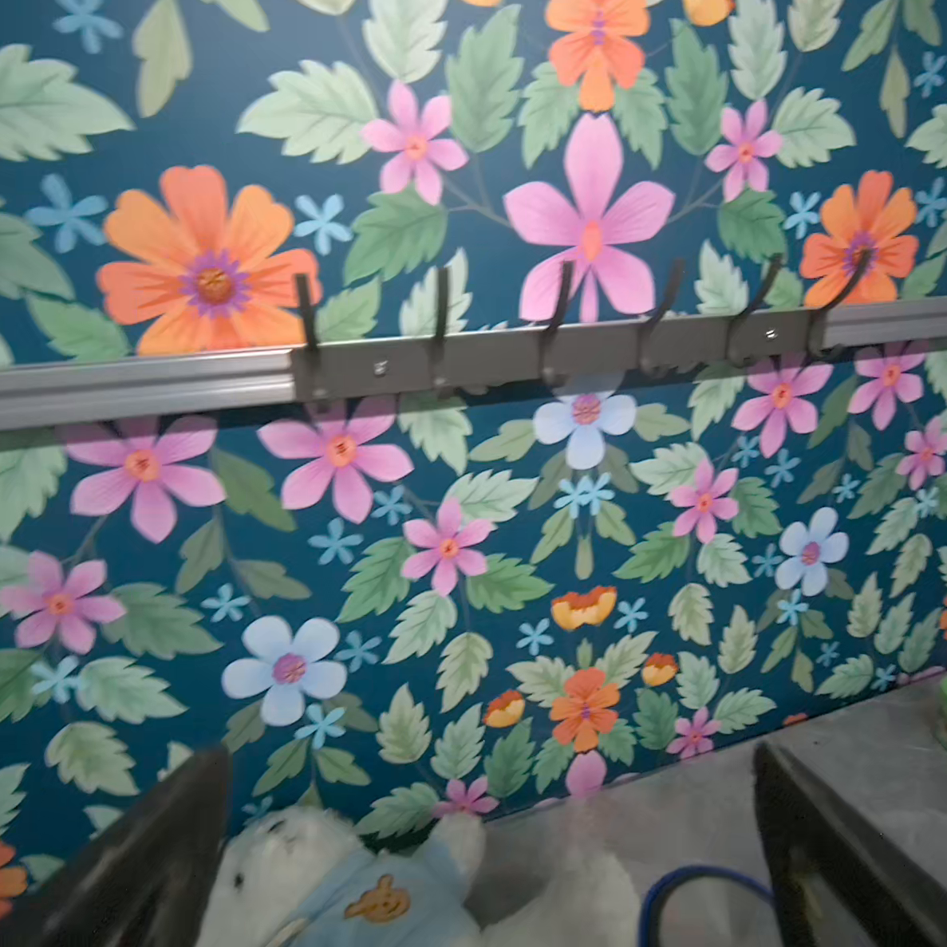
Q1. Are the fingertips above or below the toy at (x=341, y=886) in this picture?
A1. Above.

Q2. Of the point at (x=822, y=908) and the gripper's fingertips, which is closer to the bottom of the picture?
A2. The point at (x=822, y=908).

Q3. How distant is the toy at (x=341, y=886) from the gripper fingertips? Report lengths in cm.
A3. 32.7 cm.

